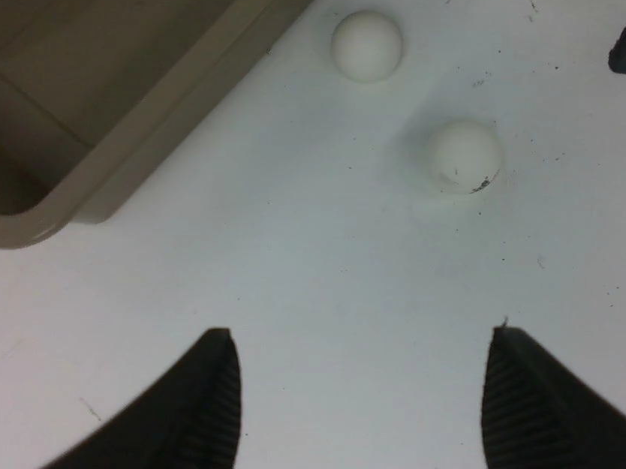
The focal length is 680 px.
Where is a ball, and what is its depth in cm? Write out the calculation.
Position in the image: (365, 40)
Edges: (367, 10), (367, 82)
Size in the image = 82 - 10 = 72 px
Real size ≈ 4.0 cm
Distance from the camera = focal length * real size / size in the image = 680 * 4.0 / 72 = 37.8 cm
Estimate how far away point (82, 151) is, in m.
0.404
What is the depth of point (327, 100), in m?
0.409
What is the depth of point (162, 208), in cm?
39.2
